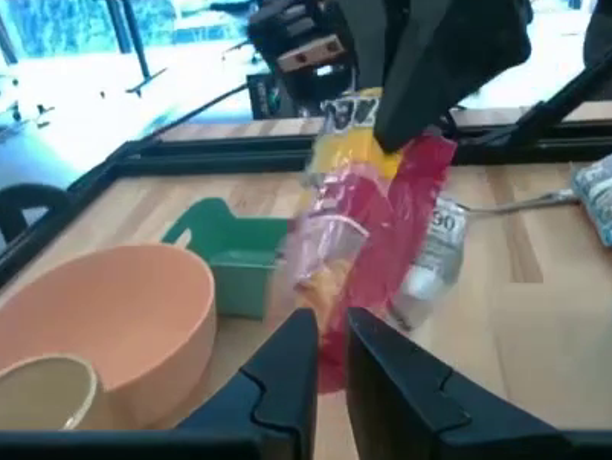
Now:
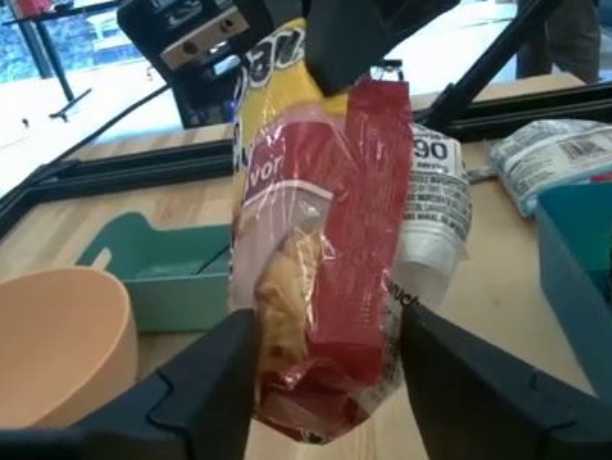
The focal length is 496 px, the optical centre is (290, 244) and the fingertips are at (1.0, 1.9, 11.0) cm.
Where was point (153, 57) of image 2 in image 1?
[270, 60]
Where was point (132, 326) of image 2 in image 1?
[213, 307]
